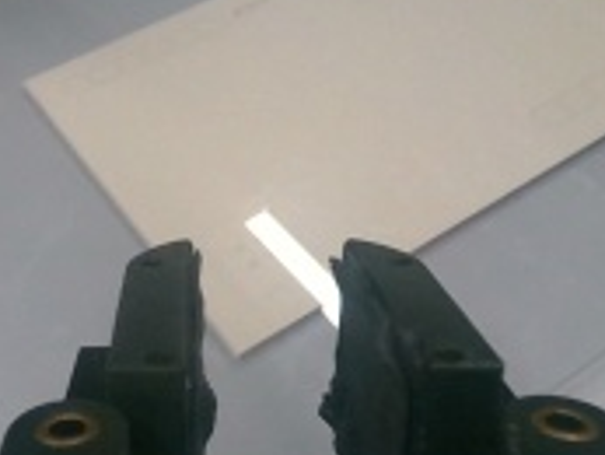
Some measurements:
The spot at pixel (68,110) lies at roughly 24cm from the camera.
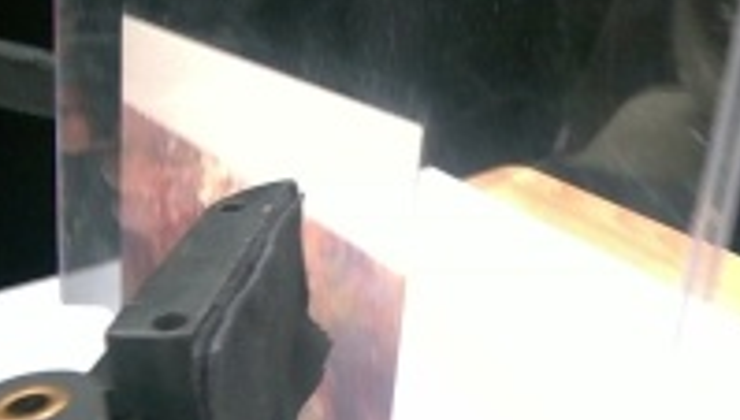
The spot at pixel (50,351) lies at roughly 50cm from the camera.
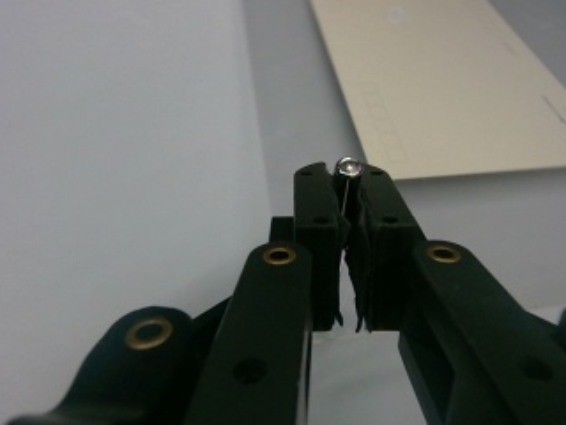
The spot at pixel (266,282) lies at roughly 7cm from the camera.
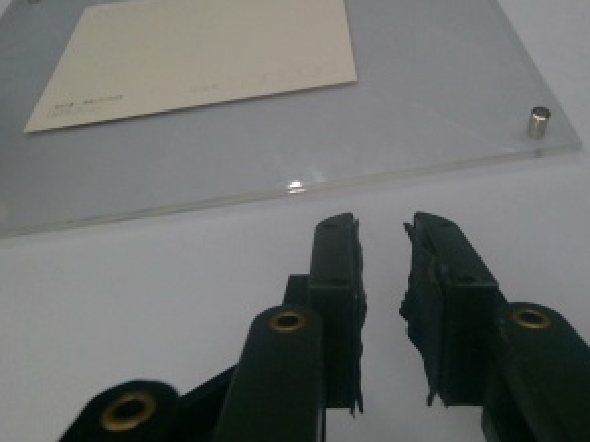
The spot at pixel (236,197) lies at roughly 20cm from the camera.
